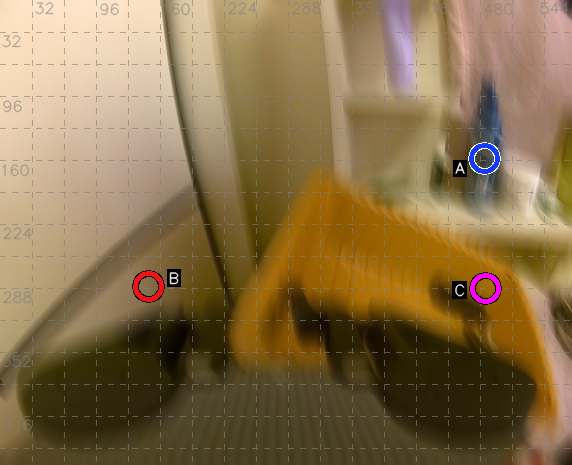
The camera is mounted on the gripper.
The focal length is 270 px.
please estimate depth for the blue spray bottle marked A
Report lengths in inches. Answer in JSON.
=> {"answer_in": 9}
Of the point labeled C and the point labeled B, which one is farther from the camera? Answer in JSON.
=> {"answer": "point labeled B"}
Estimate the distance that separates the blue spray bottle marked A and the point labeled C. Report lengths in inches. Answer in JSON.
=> {"answer_in": 6}
